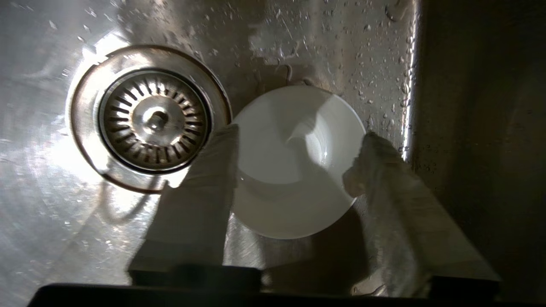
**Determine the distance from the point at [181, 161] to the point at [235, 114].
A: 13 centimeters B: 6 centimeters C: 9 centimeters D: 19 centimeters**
B

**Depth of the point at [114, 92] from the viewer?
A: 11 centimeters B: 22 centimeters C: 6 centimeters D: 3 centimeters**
B

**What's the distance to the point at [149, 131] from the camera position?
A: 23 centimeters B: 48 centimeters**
A

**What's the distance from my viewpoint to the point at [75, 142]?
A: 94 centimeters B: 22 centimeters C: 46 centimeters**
B

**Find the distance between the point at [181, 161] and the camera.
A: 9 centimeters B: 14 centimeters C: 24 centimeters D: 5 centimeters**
C

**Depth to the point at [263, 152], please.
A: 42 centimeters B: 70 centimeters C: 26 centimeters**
C

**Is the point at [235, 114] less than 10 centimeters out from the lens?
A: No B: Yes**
A

